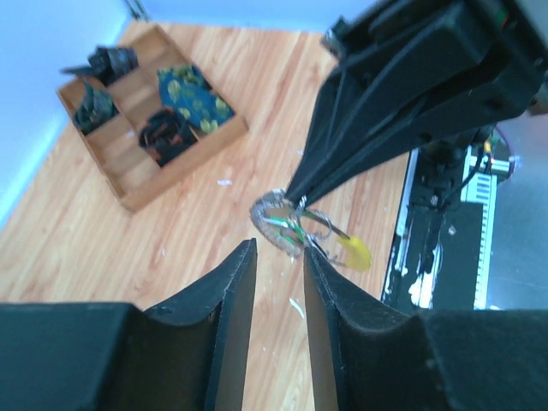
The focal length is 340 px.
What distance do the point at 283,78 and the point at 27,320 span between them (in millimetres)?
687

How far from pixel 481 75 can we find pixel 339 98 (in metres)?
0.071

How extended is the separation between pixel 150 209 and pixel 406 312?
452mm

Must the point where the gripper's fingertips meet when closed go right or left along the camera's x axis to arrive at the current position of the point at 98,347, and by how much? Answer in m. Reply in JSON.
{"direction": "left", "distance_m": 0.017}

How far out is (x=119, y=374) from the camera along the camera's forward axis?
1.30 inches

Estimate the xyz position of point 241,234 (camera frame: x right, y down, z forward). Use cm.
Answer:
(-6.1, 4.2, 54.8)

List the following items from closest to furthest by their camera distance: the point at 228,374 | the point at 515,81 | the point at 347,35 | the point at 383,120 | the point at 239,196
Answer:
the point at 228,374, the point at 515,81, the point at 383,120, the point at 347,35, the point at 239,196

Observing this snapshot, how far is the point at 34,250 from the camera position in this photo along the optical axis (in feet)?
1.992

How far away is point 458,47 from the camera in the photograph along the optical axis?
0.120 metres

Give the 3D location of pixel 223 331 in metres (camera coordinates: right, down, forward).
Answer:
(-0.012, 0.026, 0.071)

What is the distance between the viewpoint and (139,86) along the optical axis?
0.701m

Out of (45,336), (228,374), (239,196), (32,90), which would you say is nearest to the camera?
(45,336)

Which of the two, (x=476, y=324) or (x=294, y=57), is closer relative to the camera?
(x=476, y=324)

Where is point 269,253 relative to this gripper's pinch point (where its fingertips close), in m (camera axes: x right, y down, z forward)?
(-0.015, 0.053, 0.377)

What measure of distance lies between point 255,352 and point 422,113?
419 mm

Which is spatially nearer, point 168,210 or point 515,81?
point 515,81

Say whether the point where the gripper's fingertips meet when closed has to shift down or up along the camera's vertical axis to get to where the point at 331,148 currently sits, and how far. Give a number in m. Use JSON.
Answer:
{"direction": "up", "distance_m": 0.050}

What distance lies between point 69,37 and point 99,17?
0.333 ft

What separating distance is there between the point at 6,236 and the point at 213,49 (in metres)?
0.562

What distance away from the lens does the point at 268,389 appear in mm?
451

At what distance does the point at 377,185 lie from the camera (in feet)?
1.770

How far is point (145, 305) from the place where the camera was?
1.735ft

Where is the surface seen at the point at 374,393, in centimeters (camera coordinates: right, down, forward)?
(1.3, 2.6, 4.7)

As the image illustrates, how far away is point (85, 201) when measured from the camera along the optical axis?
0.630 meters

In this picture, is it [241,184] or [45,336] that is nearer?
[45,336]

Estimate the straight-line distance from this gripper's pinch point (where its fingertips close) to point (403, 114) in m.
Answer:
0.086

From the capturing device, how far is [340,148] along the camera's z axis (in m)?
0.170
